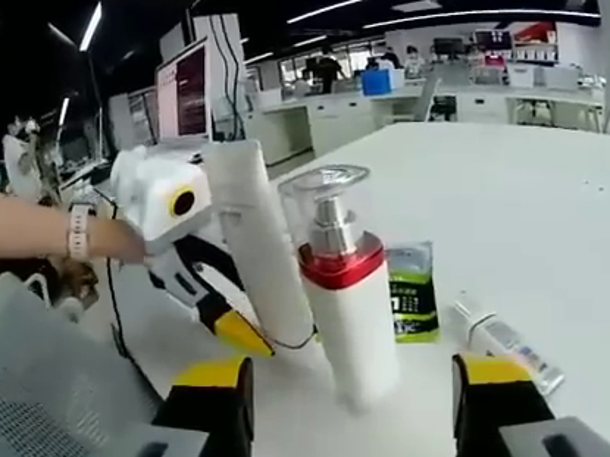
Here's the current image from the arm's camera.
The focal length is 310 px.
<question>delta depth the sachet @ x=407, y=293 vs the white pump bottle @ x=350, y=301? Report lengths in cm.</question>
<answer>The range offset of the sachet @ x=407, y=293 beyond the white pump bottle @ x=350, y=301 is 14.0 cm.</answer>
<question>delta depth the point at x=318, y=24 vs the point at x=125, y=403? Report lengths in cm.</question>
<answer>The range offset of the point at x=318, y=24 beyond the point at x=125, y=403 is 427.6 cm.</answer>
<question>delta depth the point at x=130, y=290 vs the point at x=399, y=398? Report lengths in cm.</question>
<answer>The range offset of the point at x=130, y=290 beyond the point at x=399, y=398 is 23.5 cm.</answer>
<question>delta depth the point at x=413, y=30 vs the point at x=156, y=182? Report lengths in cm.</question>
<answer>The range offset of the point at x=413, y=30 beyond the point at x=156, y=182 is 418.0 cm.</answer>
